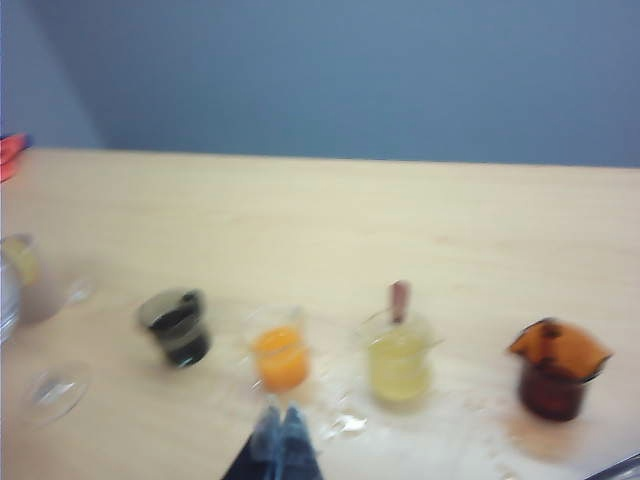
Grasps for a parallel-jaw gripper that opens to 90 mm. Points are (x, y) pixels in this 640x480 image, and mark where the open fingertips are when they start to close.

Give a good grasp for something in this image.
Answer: [[367, 339], [444, 353]]

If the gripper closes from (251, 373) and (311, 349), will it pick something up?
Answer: Yes

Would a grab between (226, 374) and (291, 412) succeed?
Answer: No

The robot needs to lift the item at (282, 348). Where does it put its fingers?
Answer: [[248, 380], [317, 352]]

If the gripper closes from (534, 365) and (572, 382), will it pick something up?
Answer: No

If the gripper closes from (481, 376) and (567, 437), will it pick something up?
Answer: No

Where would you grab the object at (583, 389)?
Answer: [[505, 344], [612, 407]]

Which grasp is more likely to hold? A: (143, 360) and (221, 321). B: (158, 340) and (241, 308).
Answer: A

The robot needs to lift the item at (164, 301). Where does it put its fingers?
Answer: [[140, 351], [218, 310]]

